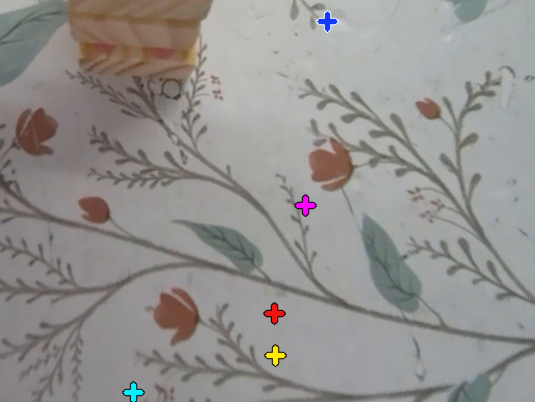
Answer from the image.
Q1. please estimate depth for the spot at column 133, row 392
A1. The distance between the lens and the spot at column 133, row 392 is 14.0 cm.

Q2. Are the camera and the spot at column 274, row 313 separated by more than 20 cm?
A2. no

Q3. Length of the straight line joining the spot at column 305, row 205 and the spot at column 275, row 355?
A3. The vector from the spot at column 305, row 205 to the spot at column 275, row 355 has a length of 3.5 cm.

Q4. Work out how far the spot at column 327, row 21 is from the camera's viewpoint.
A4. The photo places the spot at column 327, row 21 at a depth of 15.7 cm.

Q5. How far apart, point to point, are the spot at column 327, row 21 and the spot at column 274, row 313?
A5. The vector from the spot at column 327, row 21 to the spot at column 274, row 313 has a length of 7.3 cm.

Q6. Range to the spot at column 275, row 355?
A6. By my estimate, the spot at column 275, row 355 is 14.9 cm from the camera.

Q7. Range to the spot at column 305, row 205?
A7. The camera's distance to the spot at column 305, row 205 comes out to 15.3 cm.

